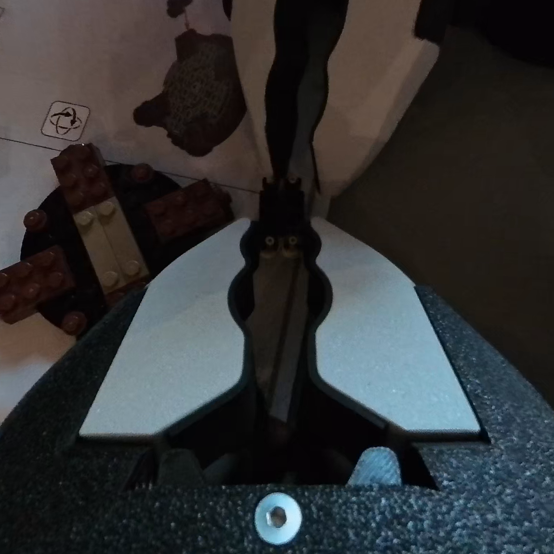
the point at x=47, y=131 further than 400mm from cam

no

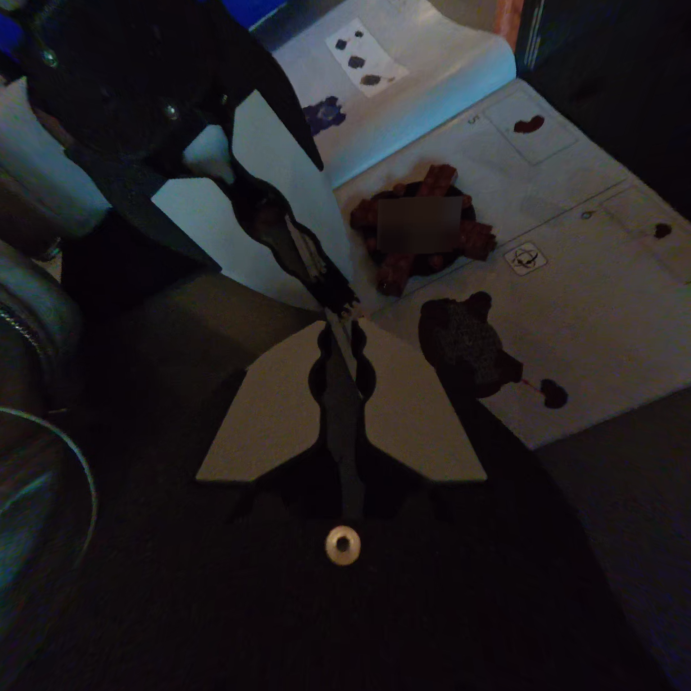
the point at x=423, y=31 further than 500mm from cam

no

